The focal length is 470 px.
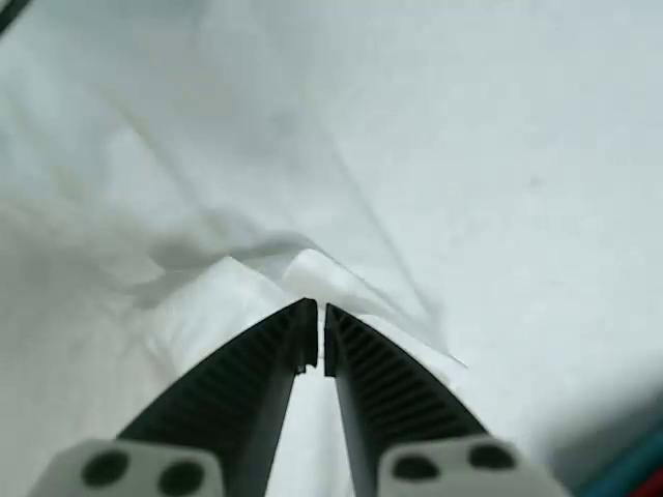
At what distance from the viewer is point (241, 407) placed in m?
0.091

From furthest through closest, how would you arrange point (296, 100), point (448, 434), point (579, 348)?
point (579, 348) → point (296, 100) → point (448, 434)

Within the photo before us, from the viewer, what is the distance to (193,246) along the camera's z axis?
0.195 m

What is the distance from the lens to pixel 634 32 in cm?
21.0

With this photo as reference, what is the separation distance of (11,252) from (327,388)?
14.1 cm

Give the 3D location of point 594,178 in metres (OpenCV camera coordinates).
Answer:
(0.117, -0.033, 0.218)

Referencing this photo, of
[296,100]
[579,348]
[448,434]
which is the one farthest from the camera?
[579,348]

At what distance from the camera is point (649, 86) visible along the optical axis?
0.706ft

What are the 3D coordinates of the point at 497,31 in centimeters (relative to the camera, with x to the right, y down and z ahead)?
(6.6, -9.3, 20.0)

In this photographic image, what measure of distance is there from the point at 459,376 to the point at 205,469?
16.9 centimetres

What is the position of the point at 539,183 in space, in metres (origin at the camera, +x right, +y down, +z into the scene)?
(0.090, -0.030, 0.214)

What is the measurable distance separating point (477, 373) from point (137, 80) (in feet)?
0.639

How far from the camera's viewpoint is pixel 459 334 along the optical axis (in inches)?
8.64

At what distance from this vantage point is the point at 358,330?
0.120m

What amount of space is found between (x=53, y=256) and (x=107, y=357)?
1.84 inches

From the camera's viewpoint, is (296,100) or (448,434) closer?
(448,434)

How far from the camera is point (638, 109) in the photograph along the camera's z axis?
216 mm

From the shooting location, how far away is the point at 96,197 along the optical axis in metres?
0.186

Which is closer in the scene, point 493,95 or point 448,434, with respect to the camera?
point 448,434

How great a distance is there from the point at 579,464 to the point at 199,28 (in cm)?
26.9

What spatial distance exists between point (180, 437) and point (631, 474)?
0.237 meters

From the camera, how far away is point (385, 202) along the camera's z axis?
205mm
